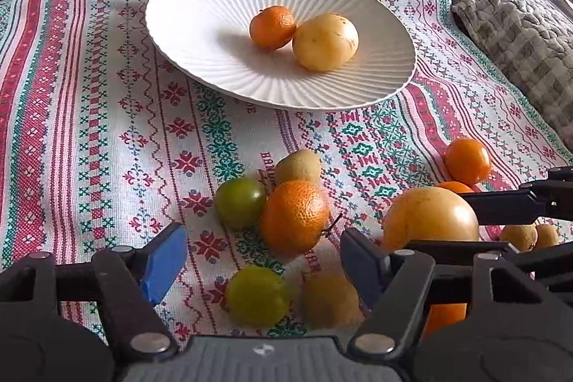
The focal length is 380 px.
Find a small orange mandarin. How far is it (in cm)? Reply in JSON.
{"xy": [273, 26], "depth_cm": 28.1}
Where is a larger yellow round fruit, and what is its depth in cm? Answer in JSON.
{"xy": [423, 213], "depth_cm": 16.3}
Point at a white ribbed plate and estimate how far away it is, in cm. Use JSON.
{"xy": [199, 15], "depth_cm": 29.4}
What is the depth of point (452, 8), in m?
0.41
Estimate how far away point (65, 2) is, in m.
0.30
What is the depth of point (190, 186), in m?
0.22
